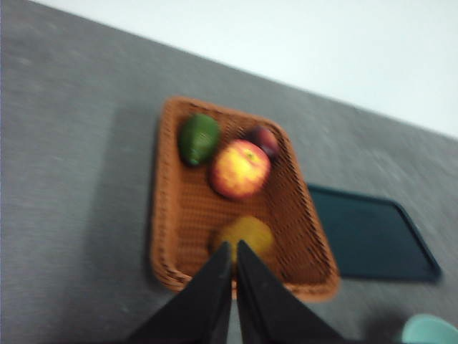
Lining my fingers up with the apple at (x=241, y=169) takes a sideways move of 0.7 cm to the right.
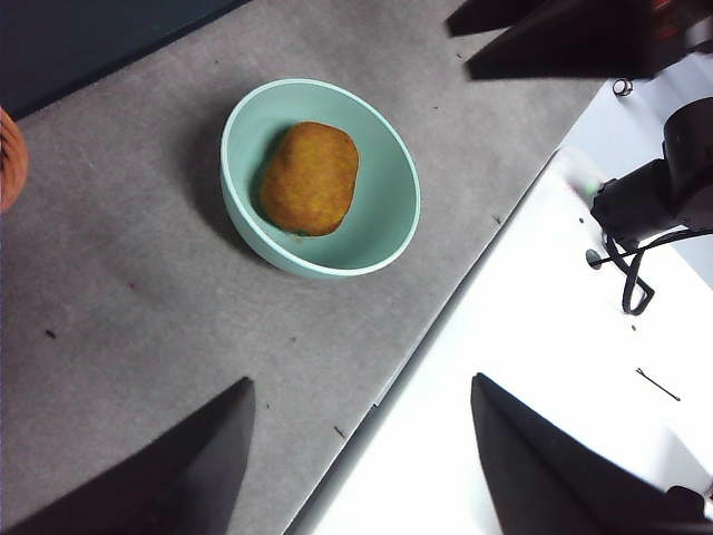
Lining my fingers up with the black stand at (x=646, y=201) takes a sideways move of 23.0 cm to the right.
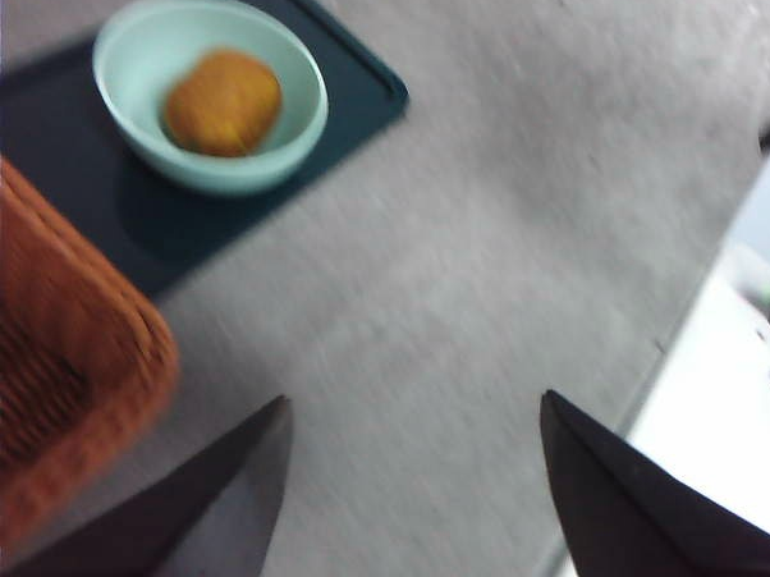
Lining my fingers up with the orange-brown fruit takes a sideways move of 11.2 cm to the left.
